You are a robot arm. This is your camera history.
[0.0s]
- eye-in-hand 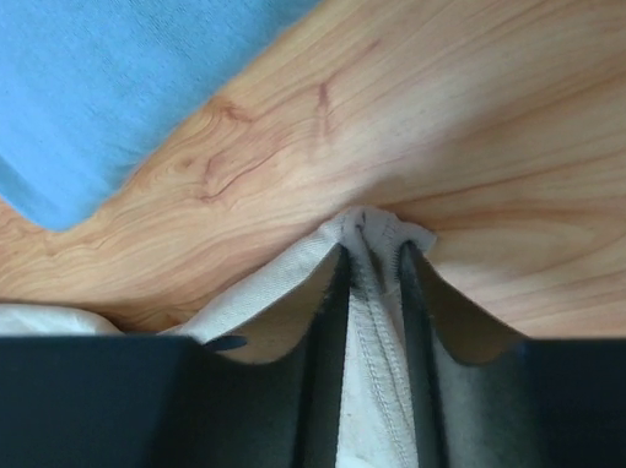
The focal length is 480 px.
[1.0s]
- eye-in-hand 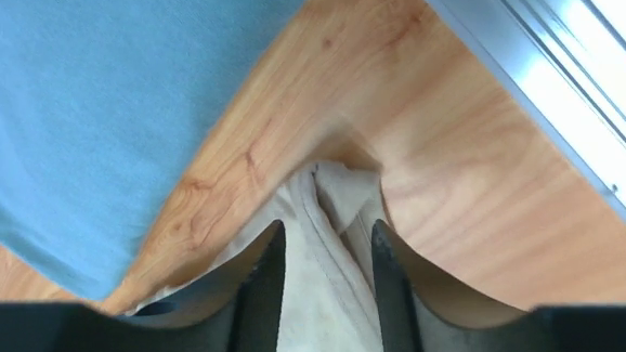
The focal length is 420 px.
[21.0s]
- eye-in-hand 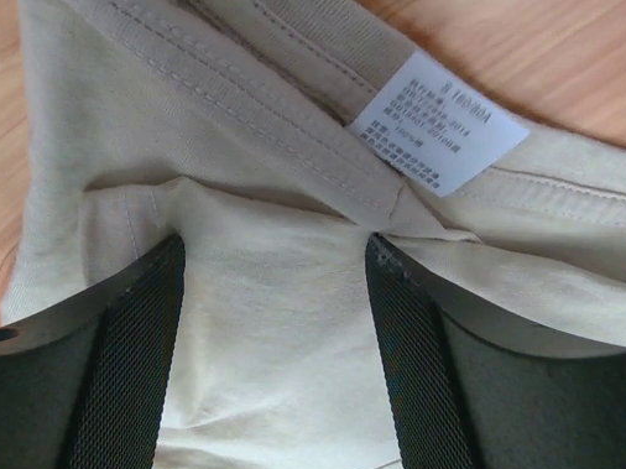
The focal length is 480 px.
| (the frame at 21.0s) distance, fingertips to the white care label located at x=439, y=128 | 6 cm |
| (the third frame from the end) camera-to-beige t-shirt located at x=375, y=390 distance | 17 cm |
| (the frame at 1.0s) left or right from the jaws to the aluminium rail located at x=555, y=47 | right |
